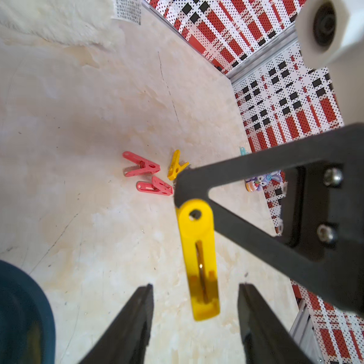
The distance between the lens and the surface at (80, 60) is 26.7 centimetres.
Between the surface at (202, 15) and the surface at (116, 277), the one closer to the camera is the surface at (116, 277).
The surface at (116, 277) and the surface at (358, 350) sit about 67.4 centimetres from each other.
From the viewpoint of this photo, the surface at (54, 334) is 11.9 centimetres away.
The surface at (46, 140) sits 20.9 centimetres from the camera.
